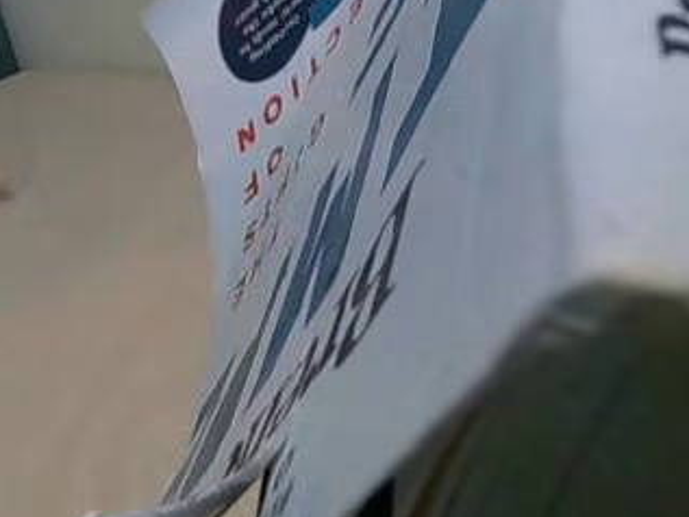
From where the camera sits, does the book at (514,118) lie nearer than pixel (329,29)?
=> Yes.
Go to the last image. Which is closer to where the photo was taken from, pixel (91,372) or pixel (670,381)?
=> pixel (670,381)
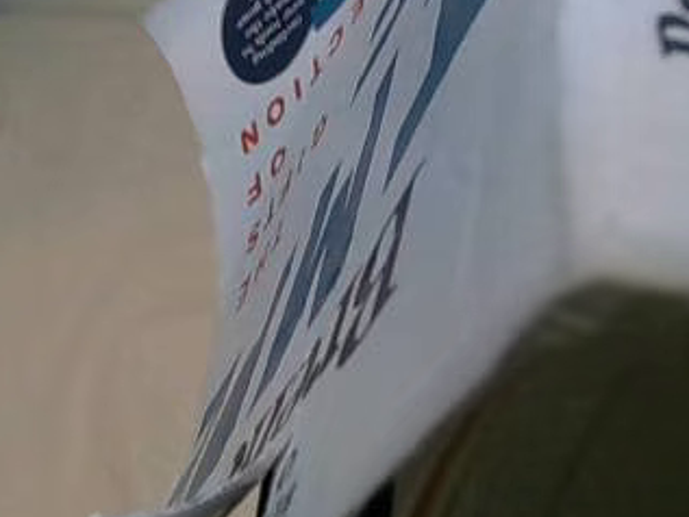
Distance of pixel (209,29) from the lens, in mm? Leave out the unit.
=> 247
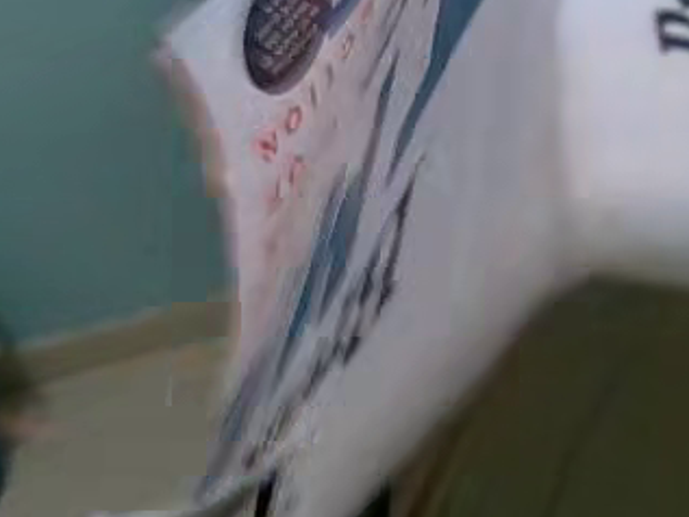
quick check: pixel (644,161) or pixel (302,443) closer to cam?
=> pixel (644,161)
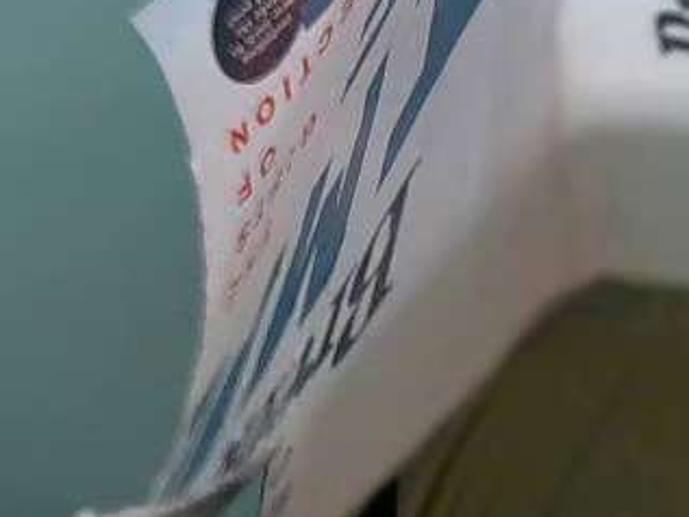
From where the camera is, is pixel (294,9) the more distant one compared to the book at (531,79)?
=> Yes.
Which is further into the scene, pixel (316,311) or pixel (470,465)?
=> pixel (316,311)
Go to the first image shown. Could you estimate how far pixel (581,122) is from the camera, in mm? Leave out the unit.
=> 63
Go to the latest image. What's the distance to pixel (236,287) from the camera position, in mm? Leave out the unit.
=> 162
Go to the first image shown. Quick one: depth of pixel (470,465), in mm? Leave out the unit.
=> 67
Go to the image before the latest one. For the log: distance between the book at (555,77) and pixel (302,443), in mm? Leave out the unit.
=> 44
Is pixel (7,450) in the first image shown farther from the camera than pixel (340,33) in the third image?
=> Yes.
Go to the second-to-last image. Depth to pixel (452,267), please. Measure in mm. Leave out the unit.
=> 60
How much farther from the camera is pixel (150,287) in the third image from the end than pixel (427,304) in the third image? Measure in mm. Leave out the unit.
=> 676
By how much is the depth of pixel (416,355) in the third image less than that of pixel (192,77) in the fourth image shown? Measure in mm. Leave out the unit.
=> 128
